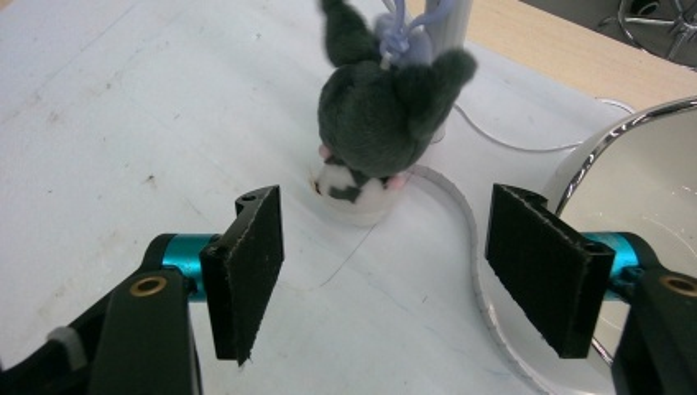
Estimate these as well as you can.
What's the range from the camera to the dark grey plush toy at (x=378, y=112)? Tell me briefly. The distance from the camera to the dark grey plush toy at (x=378, y=112) is 0.165 meters.
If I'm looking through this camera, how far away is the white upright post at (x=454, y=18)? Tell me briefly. Along the camera's viewing axis, the white upright post at (x=454, y=18) is 0.147 meters out.
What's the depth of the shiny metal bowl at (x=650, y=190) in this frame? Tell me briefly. The shiny metal bowl at (x=650, y=190) sits 0.198 meters from the camera.
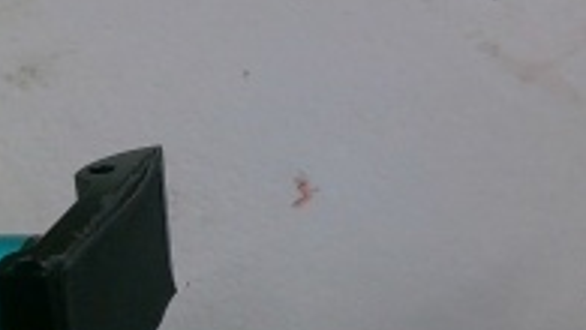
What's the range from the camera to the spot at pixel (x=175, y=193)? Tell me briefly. The distance from the camera to the spot at pixel (x=175, y=193) is 0.194 meters.
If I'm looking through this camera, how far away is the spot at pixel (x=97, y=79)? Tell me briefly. Along the camera's viewing axis, the spot at pixel (x=97, y=79) is 0.227 meters out.
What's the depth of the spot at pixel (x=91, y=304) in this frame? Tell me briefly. The spot at pixel (x=91, y=304) sits 0.075 meters from the camera.
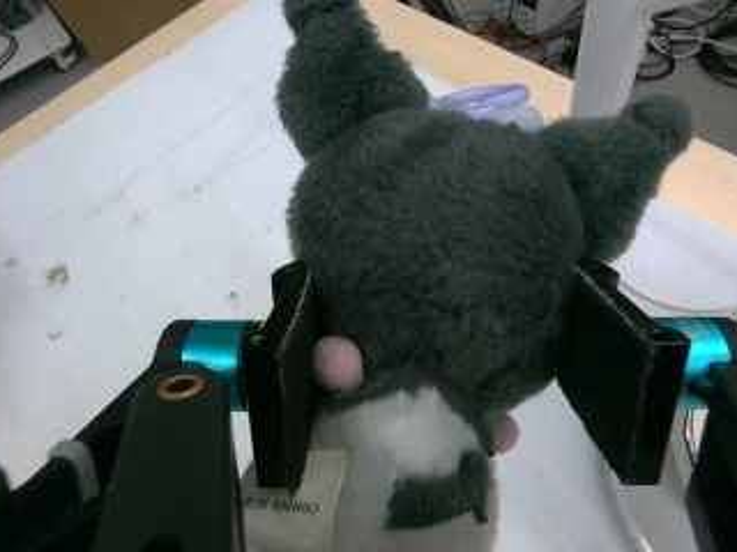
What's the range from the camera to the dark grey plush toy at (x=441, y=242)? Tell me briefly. The distance from the camera to the dark grey plush toy at (x=441, y=242) is 0.084 meters.
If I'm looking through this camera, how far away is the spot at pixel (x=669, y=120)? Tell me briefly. Along the camera's viewing axis, the spot at pixel (x=669, y=120) is 0.096 meters out.
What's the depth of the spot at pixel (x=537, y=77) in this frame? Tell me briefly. The spot at pixel (x=537, y=77) sits 0.395 meters from the camera.
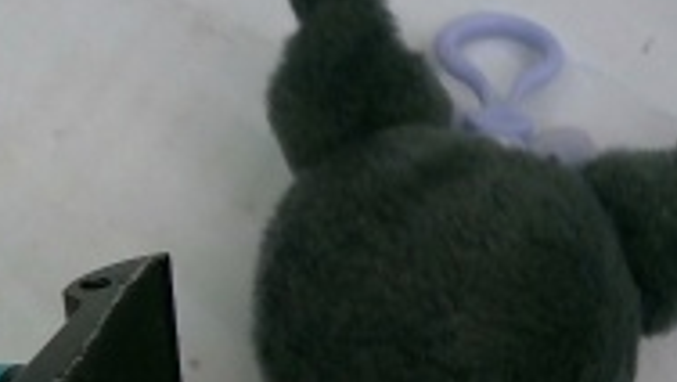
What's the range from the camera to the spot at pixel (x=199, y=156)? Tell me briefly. The distance from the camera to the spot at pixel (x=199, y=156) is 0.175 meters.
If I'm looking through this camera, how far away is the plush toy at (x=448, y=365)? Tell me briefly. Along the camera's viewing axis, the plush toy at (x=448, y=365) is 0.101 meters out.
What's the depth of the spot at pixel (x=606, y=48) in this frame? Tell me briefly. The spot at pixel (x=606, y=48) sits 0.174 meters from the camera.
